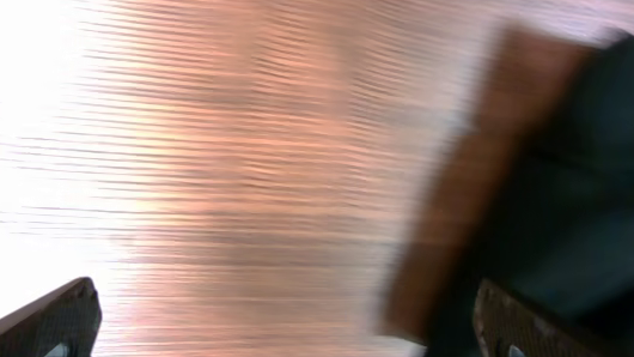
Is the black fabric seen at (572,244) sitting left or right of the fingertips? right
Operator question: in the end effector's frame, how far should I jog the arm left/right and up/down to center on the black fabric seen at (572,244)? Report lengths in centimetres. right: 12.3 cm, down: 3.4 cm
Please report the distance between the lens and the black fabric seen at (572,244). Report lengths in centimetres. 16.7 cm
